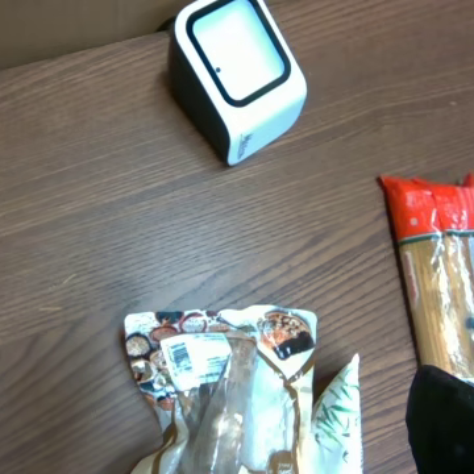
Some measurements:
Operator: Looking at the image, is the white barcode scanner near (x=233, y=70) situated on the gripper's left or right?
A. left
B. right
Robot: B.
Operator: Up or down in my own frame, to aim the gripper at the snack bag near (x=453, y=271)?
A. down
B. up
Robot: A.
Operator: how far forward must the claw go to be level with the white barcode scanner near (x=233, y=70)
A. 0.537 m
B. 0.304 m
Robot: B.
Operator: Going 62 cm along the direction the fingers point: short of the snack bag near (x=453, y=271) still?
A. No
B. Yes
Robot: A.
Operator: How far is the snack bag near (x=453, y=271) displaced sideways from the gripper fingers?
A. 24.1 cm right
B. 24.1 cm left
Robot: A.
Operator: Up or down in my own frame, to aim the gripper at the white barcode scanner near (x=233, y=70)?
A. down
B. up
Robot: B.
